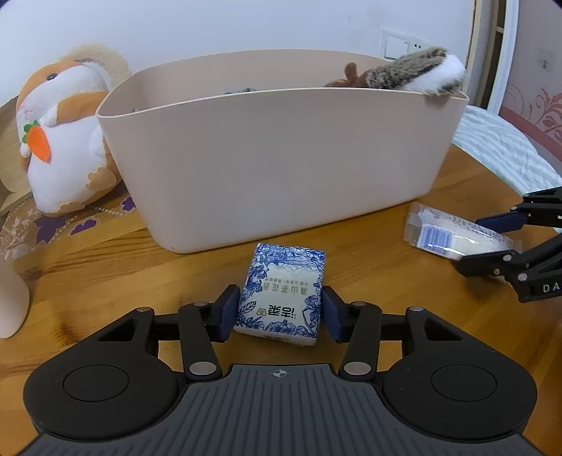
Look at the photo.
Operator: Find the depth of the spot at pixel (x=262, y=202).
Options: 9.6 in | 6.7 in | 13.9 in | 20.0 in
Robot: 6.7 in
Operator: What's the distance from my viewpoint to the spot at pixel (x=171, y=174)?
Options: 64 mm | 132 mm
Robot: 132 mm
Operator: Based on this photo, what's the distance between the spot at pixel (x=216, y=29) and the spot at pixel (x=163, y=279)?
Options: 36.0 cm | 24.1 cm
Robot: 36.0 cm
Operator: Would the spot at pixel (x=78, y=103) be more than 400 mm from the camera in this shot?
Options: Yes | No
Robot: No
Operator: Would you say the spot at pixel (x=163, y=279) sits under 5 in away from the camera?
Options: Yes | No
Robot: No
